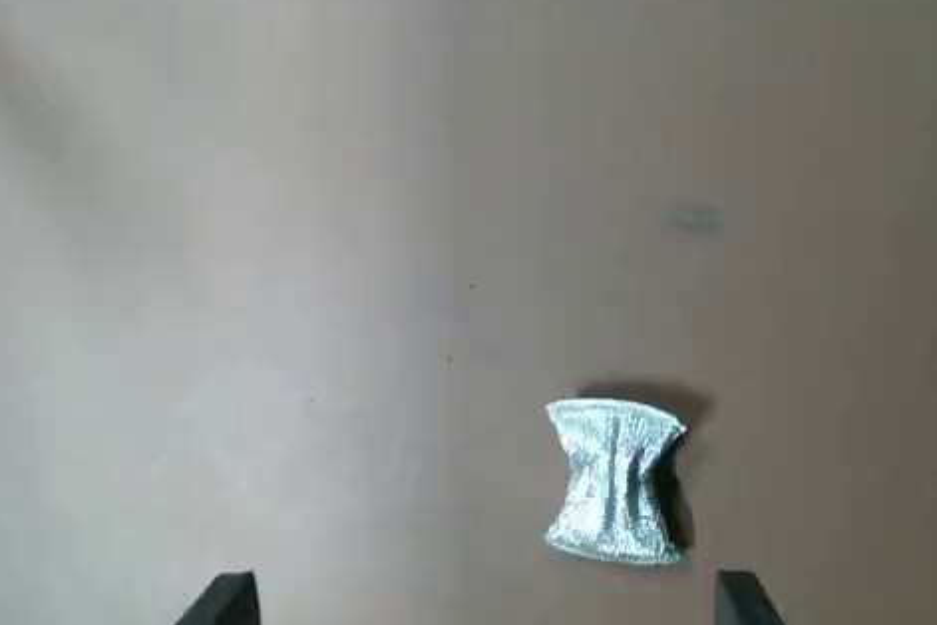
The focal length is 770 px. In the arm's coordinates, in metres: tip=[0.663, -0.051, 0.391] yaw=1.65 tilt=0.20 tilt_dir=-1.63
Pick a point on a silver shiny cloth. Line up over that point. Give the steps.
Silver shiny cloth: at (615, 440)
Going straight down, the gripper lands at: (636, 340)
Error right in the picture: about -0.012 m
Error up in the picture: about -0.066 m
Picture right, in the arm's axes = (cos(yaw), sin(yaw)) = (cos(1.65), sin(1.65)) = (-0.079, 0.997)
Picture up, in the arm's axes = (-sin(yaw), cos(yaw)) = (-0.997, -0.079)
Move = error right * picture right + error up * picture up = -0.012 * (-0.079, 0.997) + (-0.066) * (-0.997, -0.079) = (0.067, -0.007) m
New position = tip + move = (0.663, -0.051) + (0.067, -0.007) = (0.730, -0.058) m
Length of the move = sqrt(0.067^2 + (-0.007)^2) = 0.067 m
Lined up to begin with (within 0.02 m)? 0.067 >= 0.02, so no
